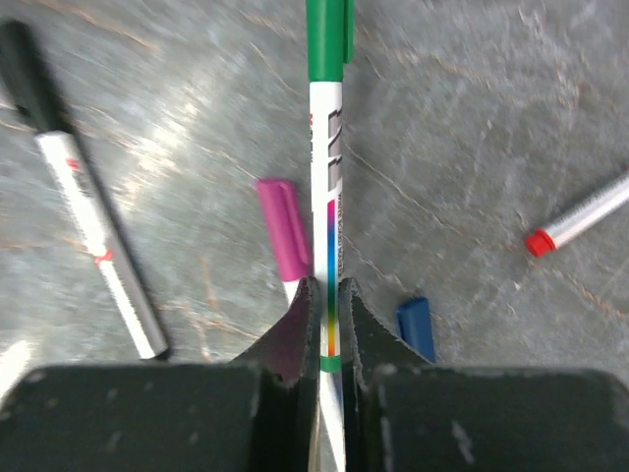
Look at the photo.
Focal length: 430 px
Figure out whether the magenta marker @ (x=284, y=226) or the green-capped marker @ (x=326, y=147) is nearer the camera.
green-capped marker
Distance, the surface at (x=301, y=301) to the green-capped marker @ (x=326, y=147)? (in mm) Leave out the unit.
49
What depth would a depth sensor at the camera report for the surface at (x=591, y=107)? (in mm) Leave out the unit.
165
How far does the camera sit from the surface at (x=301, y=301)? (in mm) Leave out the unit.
114
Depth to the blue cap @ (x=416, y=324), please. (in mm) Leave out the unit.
171
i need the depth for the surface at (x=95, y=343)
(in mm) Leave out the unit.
184
